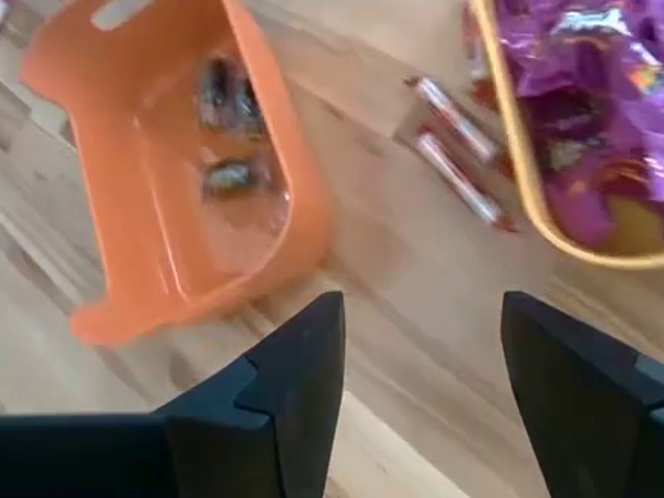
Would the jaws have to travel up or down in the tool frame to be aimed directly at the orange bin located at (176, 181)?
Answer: It's down.
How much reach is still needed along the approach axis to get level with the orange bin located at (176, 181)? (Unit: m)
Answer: About 0.237 m.
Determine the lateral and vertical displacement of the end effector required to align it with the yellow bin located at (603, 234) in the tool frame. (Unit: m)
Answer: Shift 0.093 m right and 0.030 m down.
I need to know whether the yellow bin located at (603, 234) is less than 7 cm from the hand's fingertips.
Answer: No
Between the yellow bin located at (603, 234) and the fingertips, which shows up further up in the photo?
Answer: The yellow bin located at (603, 234) is further up in the photo.
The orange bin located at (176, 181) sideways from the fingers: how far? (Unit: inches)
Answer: That's 6.1 in left.
